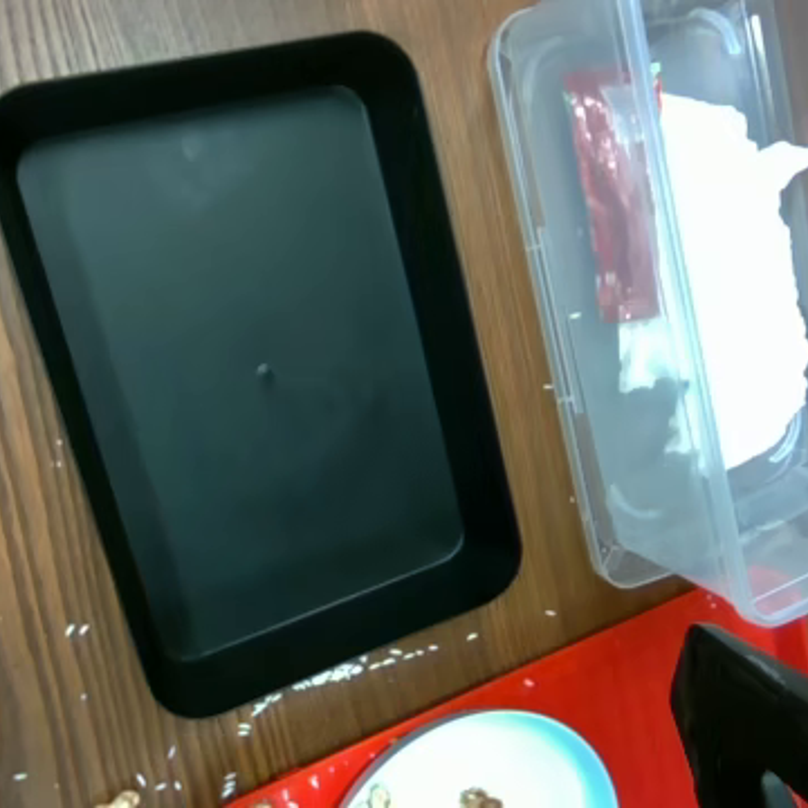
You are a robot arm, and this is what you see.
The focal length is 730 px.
The displacement from the fingertips to the red tray at (598,685) in the end-effector frame is 16 centimetres right, 26 centimetres down and 24 centimetres forward.
The displacement from the fingertips to the black tray at (214,182) in the end-effector frame is 5 centimetres left, 2 centimetres up and 28 centimetres forward.
